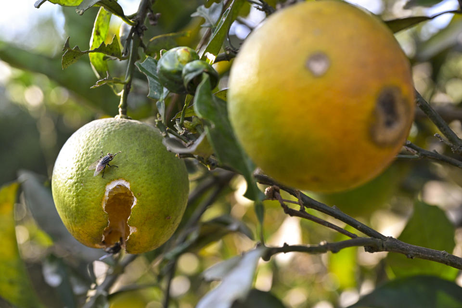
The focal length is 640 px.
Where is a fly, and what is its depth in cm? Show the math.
Pixel: (102, 163)
Endpoints: (93, 174), (121, 150)
Size in pixels = √((121 − 93)² + (174 − 150)²) = 37 px
Physical size ≈ 1.8 cm
Depth = focal length × physical size / size in pixels = 640 × 1.8 / 37 = 31.1 cm
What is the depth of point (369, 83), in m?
0.24
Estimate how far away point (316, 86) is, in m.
0.24
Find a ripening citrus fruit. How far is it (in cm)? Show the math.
Pixel: (121, 188)
Endpoints: (66, 142), (173, 230)
Size in pixels = √((173 − 66)² + (230 − 142)²) = 139 px
Physical size ≈ 7.1 cm
Depth = focal length × physical size / size in pixels = 640 × 7.1 / 139 = 32.7 cm
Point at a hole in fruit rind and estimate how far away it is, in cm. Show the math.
Pixel: (117, 212)
Endpoints: (113, 246), (120, 178)
Size in pixels = √((120 − 113)² + (246 − 178)²) = 68 px
Physical size ≈ 3.7 cm
Depth = focal length × physical size / size in pixels = 640 × 3.7 / 68 = 34.8 cm
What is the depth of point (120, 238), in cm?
35.4
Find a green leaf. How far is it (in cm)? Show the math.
Pixel: (224, 135)
Endpoints: (202, 74), (262, 219)
Size in pixels = √((262 − 202)² + (219 − 74)²) = 157 px
Physical size ≈ 6.6 cm
Depth = focal length × physical size / size in pixels = 640 × 6.6 / 157 = 26.9 cm
